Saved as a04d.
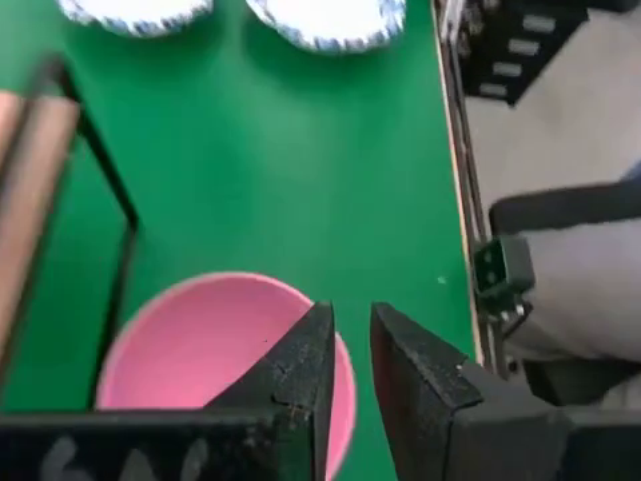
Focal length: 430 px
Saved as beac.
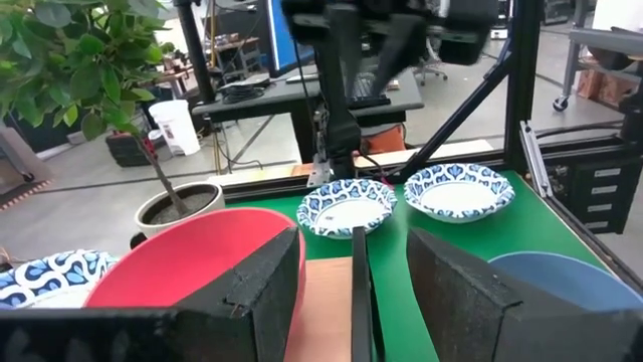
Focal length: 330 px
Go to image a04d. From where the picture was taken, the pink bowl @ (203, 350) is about 0.31 meters away.
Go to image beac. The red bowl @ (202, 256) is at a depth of 0.28 meters.
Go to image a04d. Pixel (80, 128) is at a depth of 0.25 meters.
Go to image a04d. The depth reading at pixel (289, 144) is 0.42 meters.
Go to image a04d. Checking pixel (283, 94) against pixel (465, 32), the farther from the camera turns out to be pixel (465, 32).
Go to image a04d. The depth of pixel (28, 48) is 0.42 meters.
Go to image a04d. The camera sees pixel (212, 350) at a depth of 0.31 meters.
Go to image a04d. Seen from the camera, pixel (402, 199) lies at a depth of 0.42 meters.
